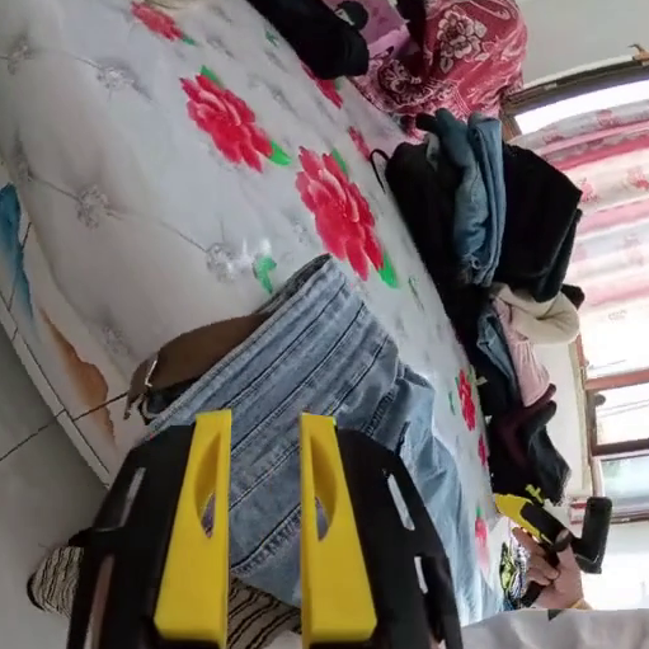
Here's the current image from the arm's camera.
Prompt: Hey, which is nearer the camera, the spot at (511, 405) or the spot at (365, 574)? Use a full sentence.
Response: Of the spot at (511, 405) and the spot at (365, 574), the one in front from the camera's view is the spot at (365, 574).

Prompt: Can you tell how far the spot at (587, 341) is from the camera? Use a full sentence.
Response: The spot at (587, 341) appears at a camera distance of 255.8 cm.

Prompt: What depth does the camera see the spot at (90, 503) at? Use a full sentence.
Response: The estimated depth of the spot at (90, 503) from the camera is 88.2 cm.

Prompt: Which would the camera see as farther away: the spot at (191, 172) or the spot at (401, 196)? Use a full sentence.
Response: In this photo, of the spot at (191, 172) and the spot at (401, 196), the more distant one is the spot at (401, 196).

